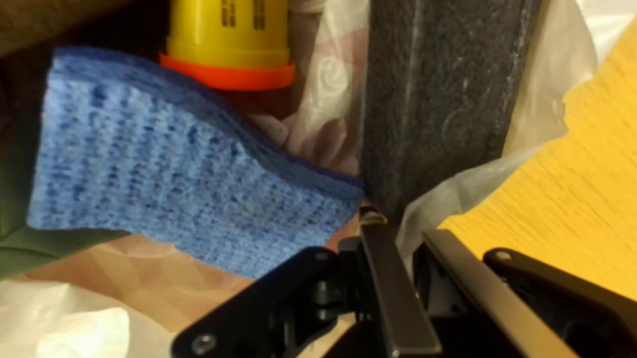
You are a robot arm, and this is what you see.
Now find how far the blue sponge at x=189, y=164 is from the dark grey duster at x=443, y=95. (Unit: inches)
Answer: Around 3.4 inches
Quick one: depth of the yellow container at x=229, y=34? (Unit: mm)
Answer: Around 120 millimeters
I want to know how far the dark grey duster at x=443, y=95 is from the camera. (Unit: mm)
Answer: Around 122 millimeters
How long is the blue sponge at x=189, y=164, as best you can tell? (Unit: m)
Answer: Around 0.105 meters
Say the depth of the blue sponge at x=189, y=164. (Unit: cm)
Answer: Around 12.0 centimeters
